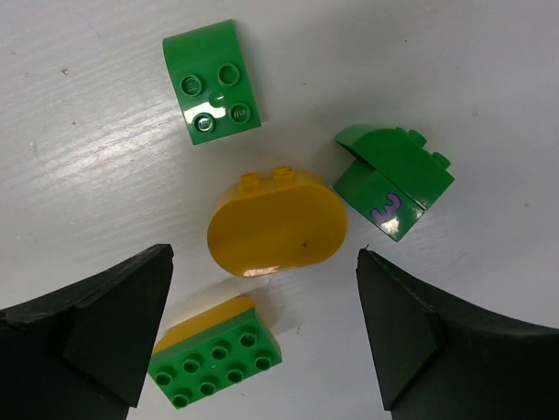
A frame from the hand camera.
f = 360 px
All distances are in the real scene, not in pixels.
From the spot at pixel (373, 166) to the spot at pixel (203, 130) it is 74 millimeters.
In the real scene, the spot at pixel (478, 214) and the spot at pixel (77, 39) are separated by 219 millimeters, point to point.
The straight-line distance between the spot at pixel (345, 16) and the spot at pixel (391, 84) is 39 millimeters.
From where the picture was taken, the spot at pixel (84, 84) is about 165 millimeters away.
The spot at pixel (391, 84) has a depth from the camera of 175 millimeters.
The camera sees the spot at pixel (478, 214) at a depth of 198 millimeters.
